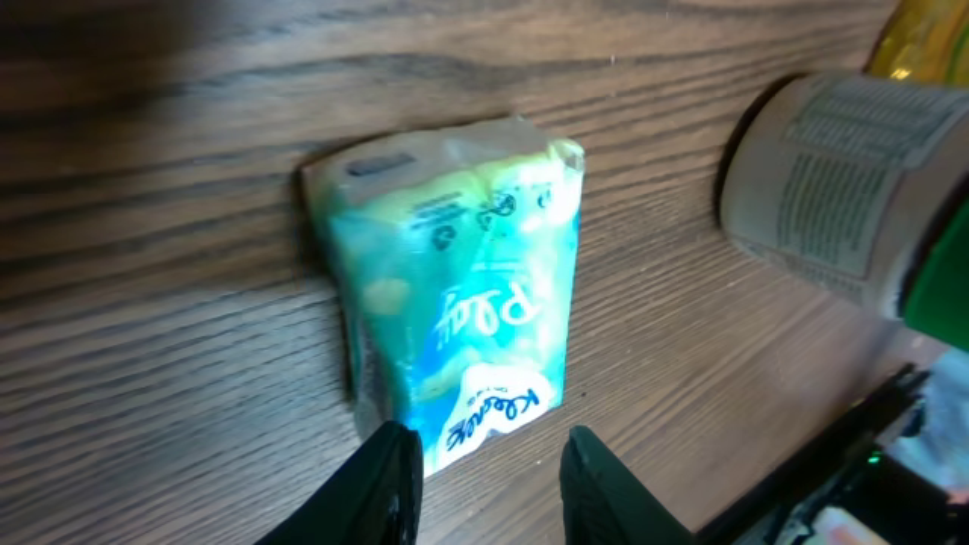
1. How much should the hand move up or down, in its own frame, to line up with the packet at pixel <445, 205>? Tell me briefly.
That's 45 mm up, gripper frame.
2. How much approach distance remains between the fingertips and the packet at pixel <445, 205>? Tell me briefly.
11 mm along the approach axis.
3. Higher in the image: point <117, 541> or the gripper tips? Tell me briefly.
The gripper tips are higher in the image.
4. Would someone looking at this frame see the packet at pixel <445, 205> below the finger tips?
No.
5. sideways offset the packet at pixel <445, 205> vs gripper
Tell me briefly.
Looks like 6 mm to the left.
